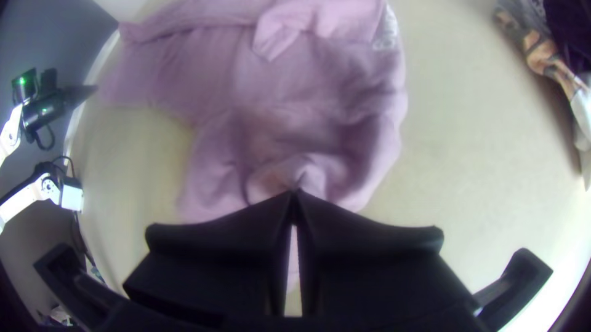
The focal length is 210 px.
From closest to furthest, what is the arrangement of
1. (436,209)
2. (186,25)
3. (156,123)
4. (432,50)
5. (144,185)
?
1. (436,209)
2. (432,50)
3. (144,185)
4. (156,123)
5. (186,25)

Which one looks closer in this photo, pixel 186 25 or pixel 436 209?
pixel 436 209

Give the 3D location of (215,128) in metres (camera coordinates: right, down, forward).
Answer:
(-0.070, -0.011, 0.173)

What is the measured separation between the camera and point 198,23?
245 mm

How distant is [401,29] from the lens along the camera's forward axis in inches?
6.33

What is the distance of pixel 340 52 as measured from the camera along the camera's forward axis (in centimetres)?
15.5

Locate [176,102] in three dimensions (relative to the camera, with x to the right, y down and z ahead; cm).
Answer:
(-14.1, -4.5, 21.9)

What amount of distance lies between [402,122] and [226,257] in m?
0.14

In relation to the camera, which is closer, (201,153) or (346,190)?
(346,190)

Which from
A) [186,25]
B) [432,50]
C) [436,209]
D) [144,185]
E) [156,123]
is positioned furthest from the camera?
[186,25]

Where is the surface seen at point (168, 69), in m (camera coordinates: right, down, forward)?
(-0.178, -0.101, 0.245)

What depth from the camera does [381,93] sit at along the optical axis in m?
0.13

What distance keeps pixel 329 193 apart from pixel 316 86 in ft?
0.26

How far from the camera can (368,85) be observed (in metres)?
0.14

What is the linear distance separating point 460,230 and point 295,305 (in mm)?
126

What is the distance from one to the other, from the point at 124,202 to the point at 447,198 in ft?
1.16

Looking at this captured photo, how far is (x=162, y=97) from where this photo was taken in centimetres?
23.3

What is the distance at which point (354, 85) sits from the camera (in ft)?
0.47

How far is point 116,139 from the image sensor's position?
0.26 meters

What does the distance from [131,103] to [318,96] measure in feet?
1.01

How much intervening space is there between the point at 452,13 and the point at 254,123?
23.8 centimetres

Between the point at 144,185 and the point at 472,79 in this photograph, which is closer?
the point at 472,79

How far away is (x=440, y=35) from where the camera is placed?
0.15 metres
